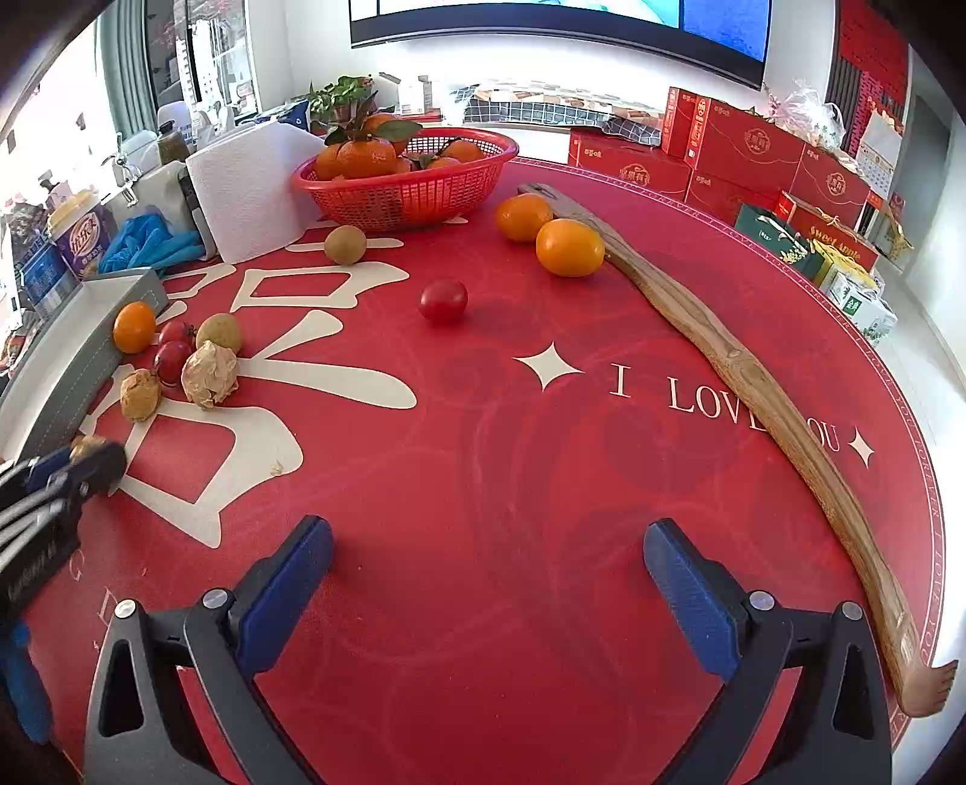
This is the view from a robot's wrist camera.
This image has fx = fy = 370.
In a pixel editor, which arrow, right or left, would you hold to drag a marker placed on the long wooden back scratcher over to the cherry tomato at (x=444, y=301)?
left
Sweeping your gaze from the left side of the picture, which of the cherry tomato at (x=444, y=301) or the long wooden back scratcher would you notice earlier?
the cherry tomato
